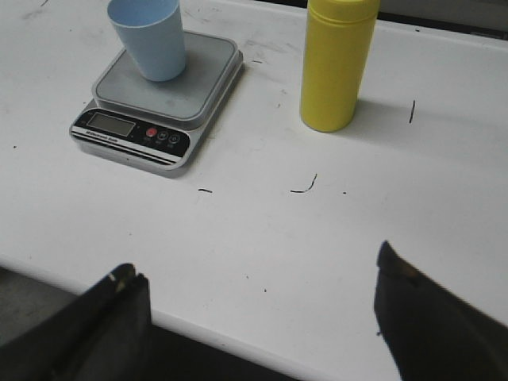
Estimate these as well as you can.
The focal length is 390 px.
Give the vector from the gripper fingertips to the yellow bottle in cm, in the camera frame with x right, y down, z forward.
(7.1, -16.4, 21.5)
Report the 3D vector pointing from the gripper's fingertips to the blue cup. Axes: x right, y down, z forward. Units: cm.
(-10.3, -17.5, 28.8)
